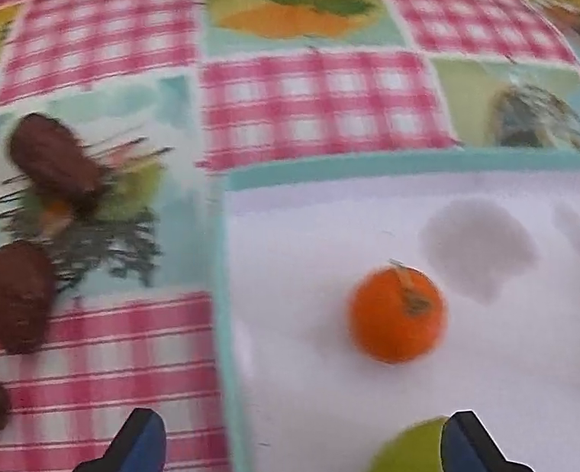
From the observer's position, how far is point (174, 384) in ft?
0.559

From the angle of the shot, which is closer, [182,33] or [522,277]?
[522,277]

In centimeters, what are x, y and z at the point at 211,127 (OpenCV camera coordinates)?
(-3.8, -5.3, 22.3)

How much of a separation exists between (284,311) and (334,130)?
0.314 ft

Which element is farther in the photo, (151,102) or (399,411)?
(151,102)

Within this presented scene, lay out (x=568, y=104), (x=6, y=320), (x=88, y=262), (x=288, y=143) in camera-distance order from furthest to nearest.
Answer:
1. (x=568, y=104)
2. (x=288, y=143)
3. (x=88, y=262)
4. (x=6, y=320)

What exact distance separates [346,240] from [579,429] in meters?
0.135

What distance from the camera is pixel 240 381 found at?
169 millimetres

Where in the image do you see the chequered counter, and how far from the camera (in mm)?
(314, 96), 232 mm

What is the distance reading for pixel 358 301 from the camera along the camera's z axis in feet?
0.541

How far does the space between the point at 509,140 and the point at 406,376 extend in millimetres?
143

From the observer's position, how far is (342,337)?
0.587 feet

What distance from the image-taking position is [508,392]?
17.1 cm

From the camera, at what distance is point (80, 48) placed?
24.3 centimetres

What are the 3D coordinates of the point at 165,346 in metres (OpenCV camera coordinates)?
(-0.049, 0.043, 0.177)

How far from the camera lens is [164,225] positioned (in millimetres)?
200

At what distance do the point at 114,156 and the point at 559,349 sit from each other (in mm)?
226

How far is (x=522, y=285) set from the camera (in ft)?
0.636
